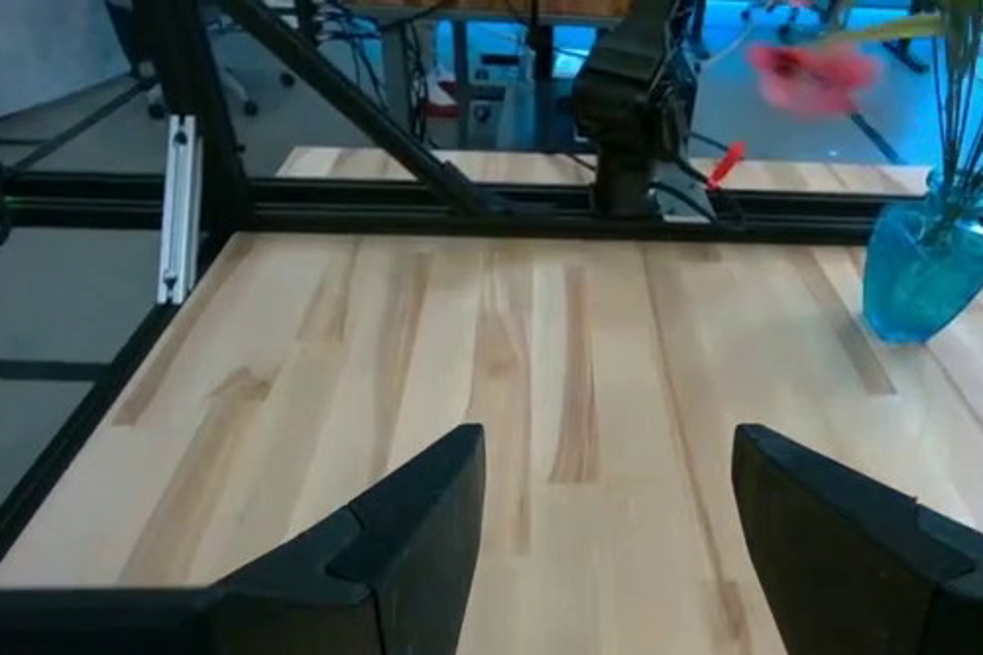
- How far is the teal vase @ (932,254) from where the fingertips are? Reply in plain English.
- Straight-line range from the fingertips to the teal vase @ (932,254): 0.428 m.
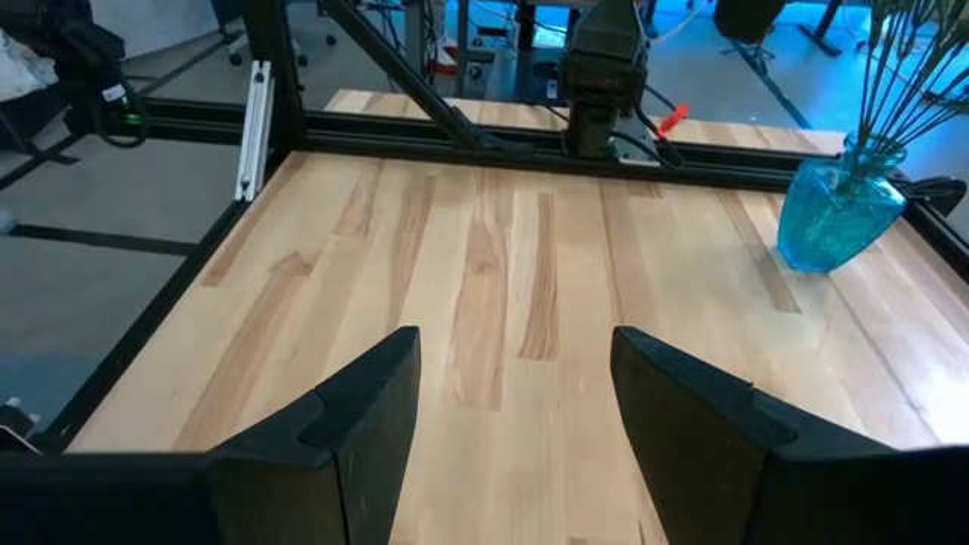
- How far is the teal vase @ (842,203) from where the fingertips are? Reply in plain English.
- Straight-line range from the fingertips to the teal vase @ (842,203): 0.442 m.
